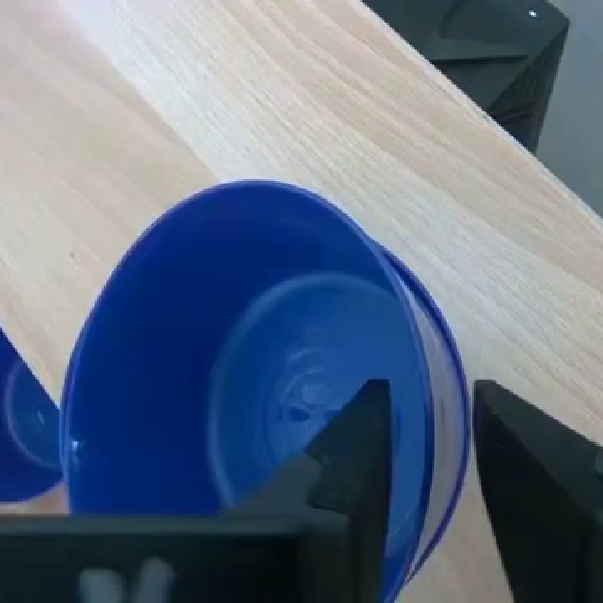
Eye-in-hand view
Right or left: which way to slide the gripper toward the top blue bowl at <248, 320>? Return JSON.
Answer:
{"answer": "left"}
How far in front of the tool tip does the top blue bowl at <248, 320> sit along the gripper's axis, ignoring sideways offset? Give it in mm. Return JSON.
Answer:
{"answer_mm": 73}
